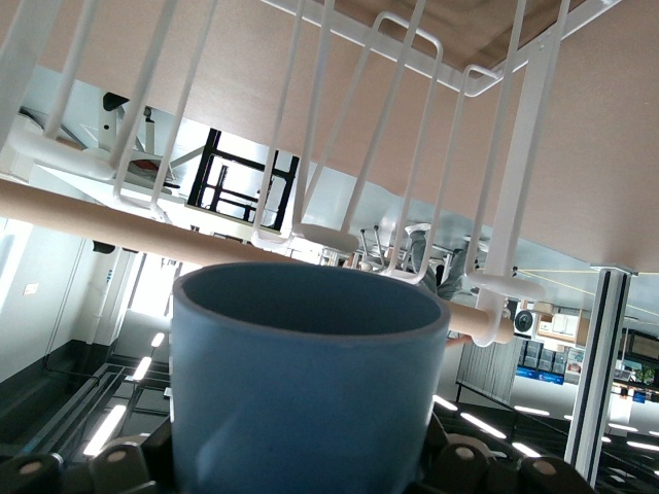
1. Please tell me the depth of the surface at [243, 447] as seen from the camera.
8.3 cm
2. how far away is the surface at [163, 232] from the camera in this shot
15.3 cm
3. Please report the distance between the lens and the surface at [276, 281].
13.5 cm
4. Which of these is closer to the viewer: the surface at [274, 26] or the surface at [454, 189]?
the surface at [274, 26]
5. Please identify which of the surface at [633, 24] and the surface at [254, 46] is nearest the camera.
the surface at [633, 24]
